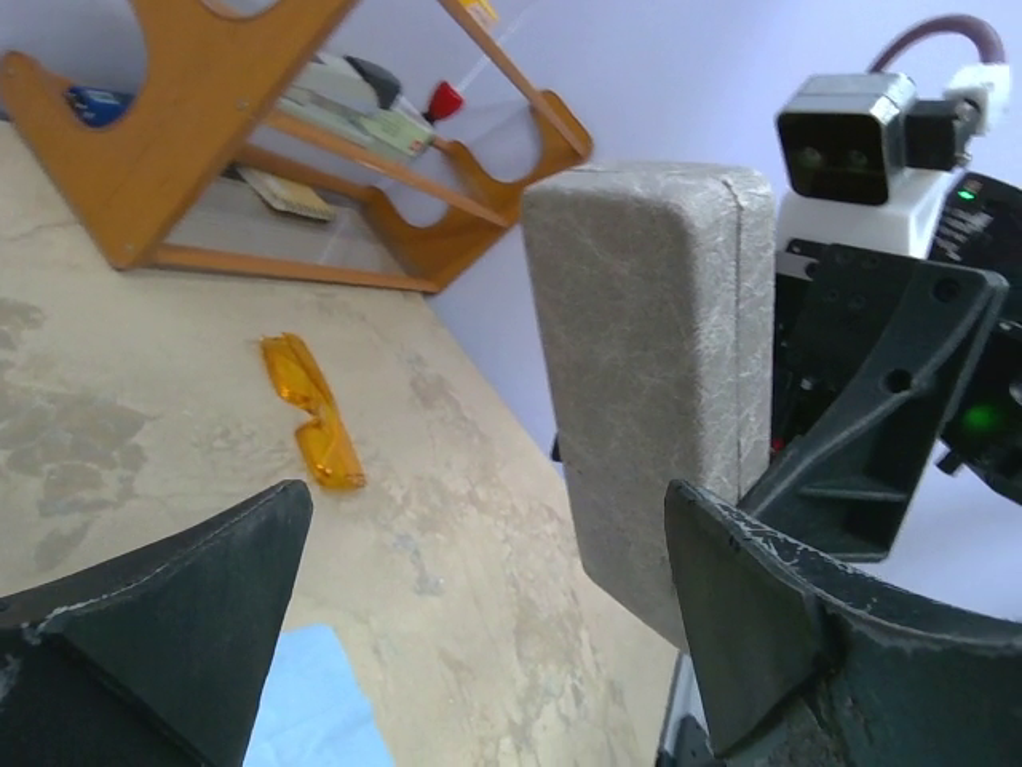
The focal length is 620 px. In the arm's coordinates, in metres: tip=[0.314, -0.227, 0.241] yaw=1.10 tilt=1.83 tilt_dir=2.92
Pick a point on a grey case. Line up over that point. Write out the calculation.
Grey case: at (650, 254)
Where the gripper would land: below the picture
Gap right in the picture ≈ -0.007 m
Gap up in the picture ≈ 0.022 m
Picture right, in the arm's axes = (cos(yaw), sin(yaw)) = (cos(1.10), sin(1.10)) = (0.454, 0.891)
Picture up, in the arm's axes = (-sin(yaw), cos(yaw)) = (-0.891, 0.454)
Move = gap right · picture right + gap up · picture up = -0.007 · (0.454, 0.891) + 0.022 · (-0.891, 0.454) = (-0.023, 0.004) m
Target = tip + move = (0.314, -0.227) + (-0.023, 0.004) = (0.291, -0.223) m
Length of the move = √((-0.023)² + 0.004²) = 0.023 m
Lined up before moving (within 0.02 m)? 0.023 ≥ 0.02, so no
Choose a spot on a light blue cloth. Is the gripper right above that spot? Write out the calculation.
Light blue cloth: at (313, 723)
Where the gripper would land: below the picture
Gap right in the picture ≈ 0.078 m
Gap up in the picture ≈ 0.094 m
Picture right, in the arm's axes = (cos(yaw), sin(yaw)) = (cos(1.10), sin(1.10)) = (0.454, 0.891)
Picture up, in the arm's axes = (-sin(yaw), cos(yaw)) = (-0.891, 0.454)
Move = gap right · picture right + gap up · picture up = 0.078 · (0.454, 0.891) + 0.094 · (-0.891, 0.454) = (-0.048, 0.112) m
Target = tip + move = (0.314, -0.227) + (-0.048, 0.112) = (0.266, -0.115) m
Length of the move = √((-0.048)² + 0.112²) = 0.122 m
Lined up (within 0.02 m)? 0.122 ≥ 0.02, so no
